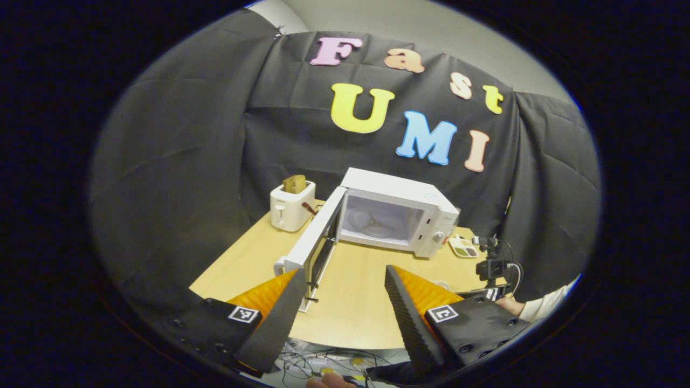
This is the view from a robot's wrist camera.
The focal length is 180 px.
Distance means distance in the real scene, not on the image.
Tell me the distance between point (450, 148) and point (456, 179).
It's about 10.1 inches.
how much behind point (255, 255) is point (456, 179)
About 19.6 inches further away.
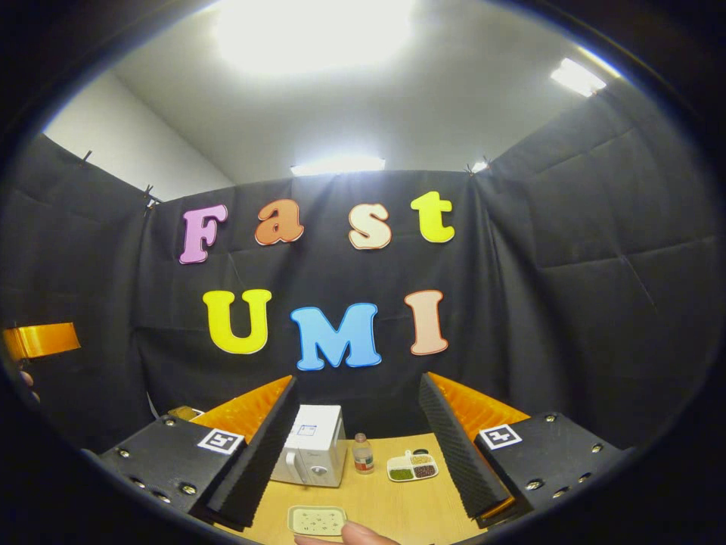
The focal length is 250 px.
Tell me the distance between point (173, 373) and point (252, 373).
It's about 17.1 inches.
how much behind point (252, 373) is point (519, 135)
About 42.1 inches further away.
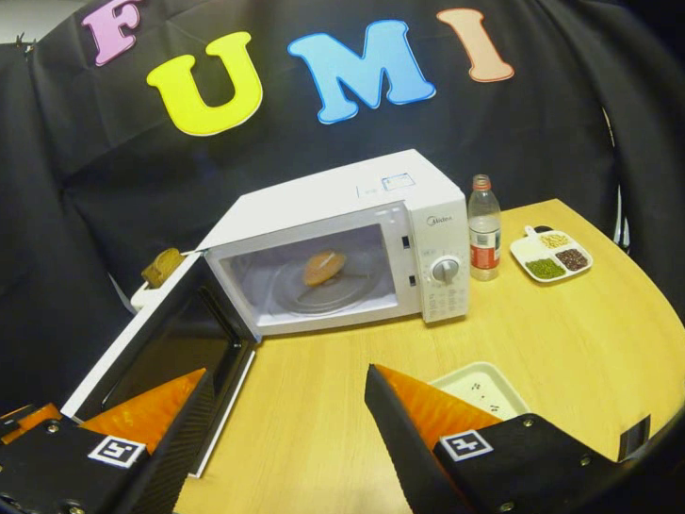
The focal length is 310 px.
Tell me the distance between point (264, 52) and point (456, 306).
It's about 30.8 inches.
